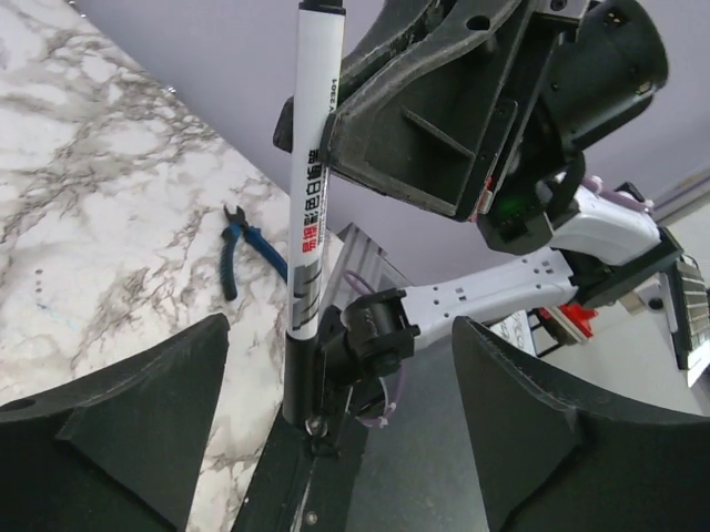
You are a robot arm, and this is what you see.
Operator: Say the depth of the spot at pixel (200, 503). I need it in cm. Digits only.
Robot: 38.3
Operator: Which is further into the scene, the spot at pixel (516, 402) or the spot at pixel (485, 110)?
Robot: spot at pixel (485, 110)
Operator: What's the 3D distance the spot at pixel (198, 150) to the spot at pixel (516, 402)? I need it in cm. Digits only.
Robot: 64.0
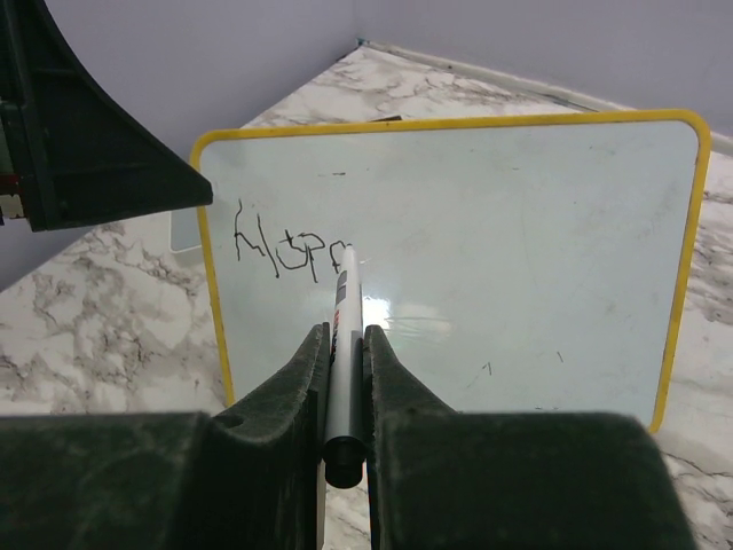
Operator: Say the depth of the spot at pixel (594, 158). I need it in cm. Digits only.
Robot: 24.9
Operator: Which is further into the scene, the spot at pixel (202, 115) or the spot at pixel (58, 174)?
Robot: spot at pixel (202, 115)
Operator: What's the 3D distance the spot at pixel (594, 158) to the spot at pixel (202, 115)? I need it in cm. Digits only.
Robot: 52.6
